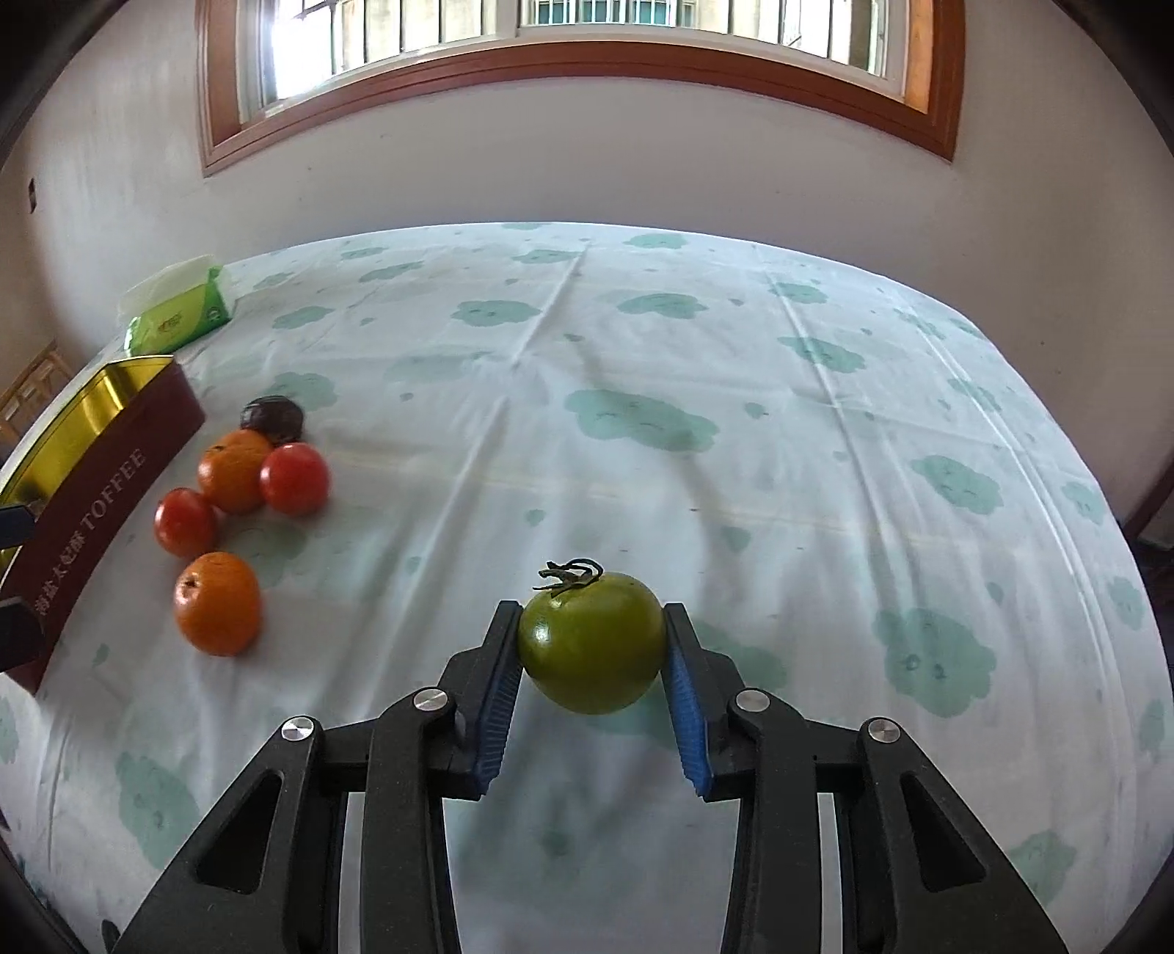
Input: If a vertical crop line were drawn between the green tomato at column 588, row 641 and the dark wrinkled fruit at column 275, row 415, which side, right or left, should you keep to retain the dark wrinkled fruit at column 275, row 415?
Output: Left.
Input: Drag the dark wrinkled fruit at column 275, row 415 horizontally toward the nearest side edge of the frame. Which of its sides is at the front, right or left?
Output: Left.
